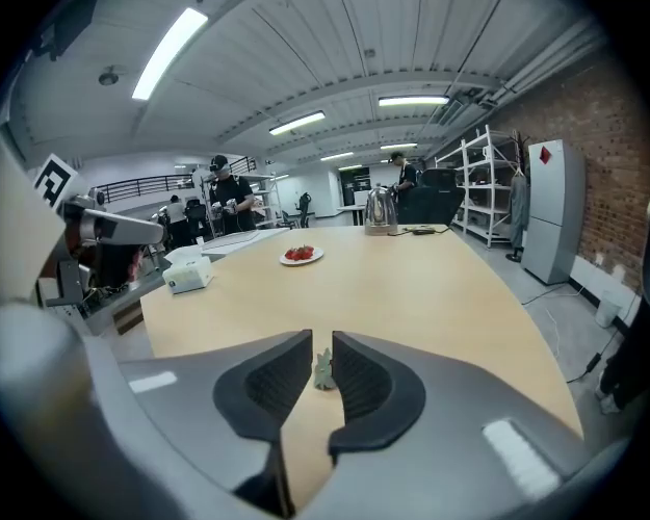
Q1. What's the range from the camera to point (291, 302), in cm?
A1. 30.4 centimeters

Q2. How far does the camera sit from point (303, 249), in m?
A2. 0.515 meters

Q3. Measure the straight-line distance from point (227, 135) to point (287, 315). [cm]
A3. 415.1 centimeters

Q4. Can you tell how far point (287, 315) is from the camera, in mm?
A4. 266 millimeters

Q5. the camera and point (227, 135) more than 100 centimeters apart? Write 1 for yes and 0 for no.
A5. 1

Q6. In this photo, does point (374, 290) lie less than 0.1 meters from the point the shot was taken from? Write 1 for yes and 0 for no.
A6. 0

